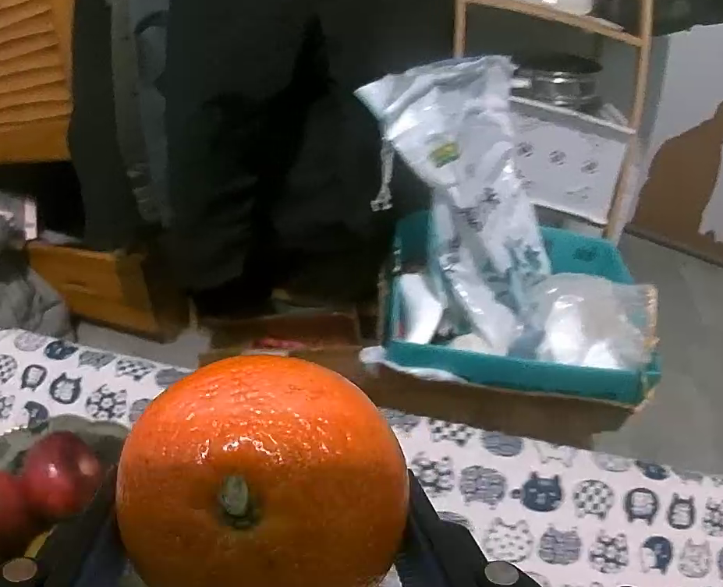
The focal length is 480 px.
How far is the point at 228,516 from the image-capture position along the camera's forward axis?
7.2cm

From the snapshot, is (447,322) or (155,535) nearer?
(155,535)

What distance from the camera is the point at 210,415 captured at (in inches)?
3.22

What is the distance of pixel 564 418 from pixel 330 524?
555mm

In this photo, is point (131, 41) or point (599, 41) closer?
point (131, 41)

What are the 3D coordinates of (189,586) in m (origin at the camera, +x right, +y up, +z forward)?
(-0.030, -0.054, 0.072)

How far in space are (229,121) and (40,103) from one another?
0.421 m

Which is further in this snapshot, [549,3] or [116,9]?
[549,3]

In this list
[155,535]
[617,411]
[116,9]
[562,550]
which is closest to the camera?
[155,535]

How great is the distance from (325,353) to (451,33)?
1.793 feet

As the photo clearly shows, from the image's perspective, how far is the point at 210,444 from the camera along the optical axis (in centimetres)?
7.8

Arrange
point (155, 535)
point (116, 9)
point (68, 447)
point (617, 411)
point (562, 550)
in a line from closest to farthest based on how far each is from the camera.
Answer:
point (155, 535) < point (68, 447) < point (562, 550) < point (116, 9) < point (617, 411)

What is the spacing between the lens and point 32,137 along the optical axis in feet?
2.226

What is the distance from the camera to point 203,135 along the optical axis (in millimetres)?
502

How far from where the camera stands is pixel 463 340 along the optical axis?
1.900 feet

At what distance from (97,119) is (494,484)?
638mm

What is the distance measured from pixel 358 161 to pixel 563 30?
60.5cm

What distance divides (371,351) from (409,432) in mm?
175

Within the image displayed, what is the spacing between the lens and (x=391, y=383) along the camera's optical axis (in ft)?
1.835

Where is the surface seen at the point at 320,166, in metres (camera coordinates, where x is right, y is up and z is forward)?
(-0.049, 0.169, 0.623)

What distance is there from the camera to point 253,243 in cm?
64.5

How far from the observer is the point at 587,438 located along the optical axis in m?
0.582

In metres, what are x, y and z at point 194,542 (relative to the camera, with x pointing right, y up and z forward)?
(-0.028, -0.043, 0.072)
